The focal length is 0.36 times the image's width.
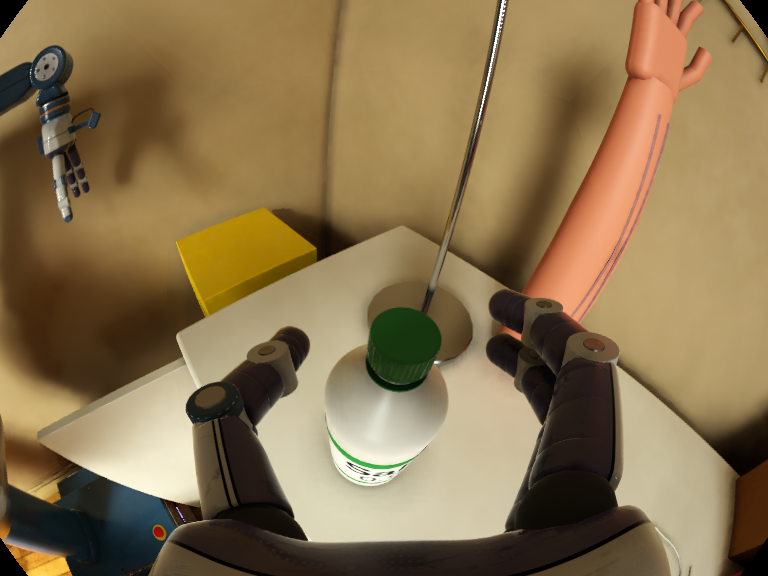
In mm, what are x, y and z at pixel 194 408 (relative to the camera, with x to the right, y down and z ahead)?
(-60, 38, 67)

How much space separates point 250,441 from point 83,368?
3.137 ft

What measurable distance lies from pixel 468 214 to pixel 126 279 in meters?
0.862

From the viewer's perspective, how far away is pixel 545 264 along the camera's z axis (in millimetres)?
249

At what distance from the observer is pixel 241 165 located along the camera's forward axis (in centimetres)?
60.7

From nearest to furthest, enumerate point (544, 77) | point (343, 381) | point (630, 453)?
point (343, 381) → point (630, 453) → point (544, 77)

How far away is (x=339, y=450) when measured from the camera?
15.0cm

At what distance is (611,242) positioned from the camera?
0.613ft

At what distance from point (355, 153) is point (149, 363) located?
929 millimetres

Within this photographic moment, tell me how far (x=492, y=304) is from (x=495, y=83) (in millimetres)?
494

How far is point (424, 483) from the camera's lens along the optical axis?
21.9cm

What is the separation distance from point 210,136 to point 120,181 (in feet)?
0.795

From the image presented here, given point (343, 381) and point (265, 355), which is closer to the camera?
point (265, 355)

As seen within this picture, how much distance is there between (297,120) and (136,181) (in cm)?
45.5

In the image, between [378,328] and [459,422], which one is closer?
[378,328]

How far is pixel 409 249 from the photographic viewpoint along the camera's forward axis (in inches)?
20.17

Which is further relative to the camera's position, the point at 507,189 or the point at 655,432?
the point at 507,189

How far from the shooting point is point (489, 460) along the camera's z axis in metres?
0.239

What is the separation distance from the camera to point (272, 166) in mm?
679

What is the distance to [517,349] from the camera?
110 mm

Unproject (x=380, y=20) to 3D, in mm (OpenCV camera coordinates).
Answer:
(-8, -644, 442)

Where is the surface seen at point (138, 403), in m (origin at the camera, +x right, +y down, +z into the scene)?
(-0.352, 0.166, 0.259)

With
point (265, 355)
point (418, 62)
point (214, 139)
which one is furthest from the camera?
point (214, 139)
